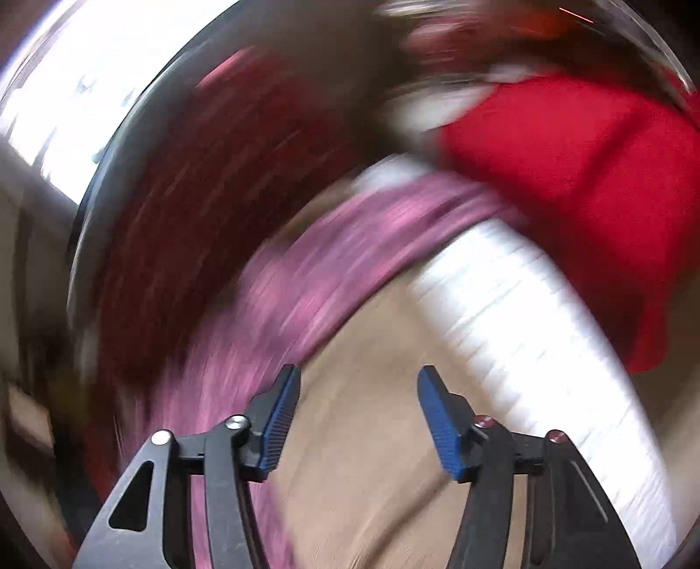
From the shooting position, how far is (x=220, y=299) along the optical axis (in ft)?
1.305

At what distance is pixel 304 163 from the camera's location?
400mm

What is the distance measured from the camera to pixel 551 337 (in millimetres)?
132

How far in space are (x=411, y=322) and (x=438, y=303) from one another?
0.023 meters

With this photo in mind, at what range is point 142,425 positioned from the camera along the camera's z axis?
1.323 ft

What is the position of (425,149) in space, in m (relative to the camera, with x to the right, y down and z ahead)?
(0.118, -0.243, 0.379)

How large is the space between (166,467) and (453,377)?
0.140 metres

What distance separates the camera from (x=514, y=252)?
0.178 metres

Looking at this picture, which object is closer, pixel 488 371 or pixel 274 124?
pixel 488 371

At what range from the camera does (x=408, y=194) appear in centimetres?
24.8

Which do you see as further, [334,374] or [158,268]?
[158,268]

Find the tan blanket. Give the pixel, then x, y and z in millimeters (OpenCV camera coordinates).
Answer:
(372, 459), at (12, 98, 143)

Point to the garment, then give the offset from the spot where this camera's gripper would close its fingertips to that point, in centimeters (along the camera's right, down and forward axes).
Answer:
[315,280], offset (-3.6, -5.4, 11.9)

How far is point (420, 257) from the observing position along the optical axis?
0.689 feet

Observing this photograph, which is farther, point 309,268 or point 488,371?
point 309,268

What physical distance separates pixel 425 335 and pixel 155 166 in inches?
19.03

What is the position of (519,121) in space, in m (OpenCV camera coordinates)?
(0.207, -0.221, 0.232)

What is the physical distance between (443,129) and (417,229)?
0.778 feet

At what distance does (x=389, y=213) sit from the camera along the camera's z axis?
243 mm
